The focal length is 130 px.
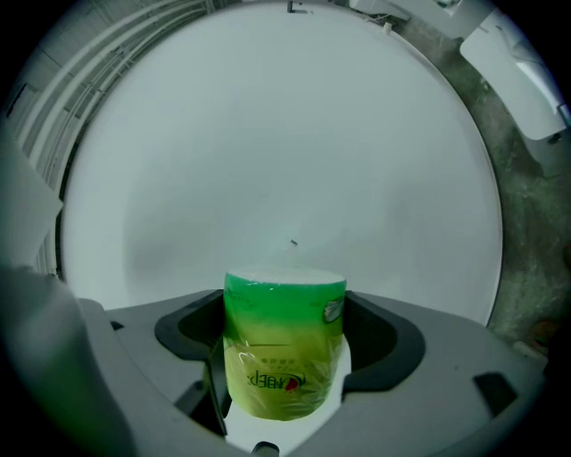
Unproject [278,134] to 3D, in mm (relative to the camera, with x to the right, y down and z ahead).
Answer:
(-8, -131, 171)

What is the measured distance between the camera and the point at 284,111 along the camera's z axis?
173mm

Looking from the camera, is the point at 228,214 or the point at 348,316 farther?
the point at 228,214

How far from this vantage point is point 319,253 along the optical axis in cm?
16.1

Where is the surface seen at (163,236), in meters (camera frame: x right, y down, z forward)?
(-0.189, 0.018, 0.167)

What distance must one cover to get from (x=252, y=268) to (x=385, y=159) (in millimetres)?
250

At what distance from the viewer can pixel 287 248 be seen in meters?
0.163

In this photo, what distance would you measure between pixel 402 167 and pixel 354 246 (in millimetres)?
154

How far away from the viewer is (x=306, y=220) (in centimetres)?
16.4

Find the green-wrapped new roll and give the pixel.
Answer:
(285, 352)

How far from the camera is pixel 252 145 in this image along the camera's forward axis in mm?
171

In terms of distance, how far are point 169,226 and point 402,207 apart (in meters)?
0.351

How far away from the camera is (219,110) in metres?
0.178

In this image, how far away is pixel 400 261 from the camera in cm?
15.5

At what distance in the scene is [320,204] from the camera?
0.540 ft

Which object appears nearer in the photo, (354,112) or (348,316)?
(348,316)

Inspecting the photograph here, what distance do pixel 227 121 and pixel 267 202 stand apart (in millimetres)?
156
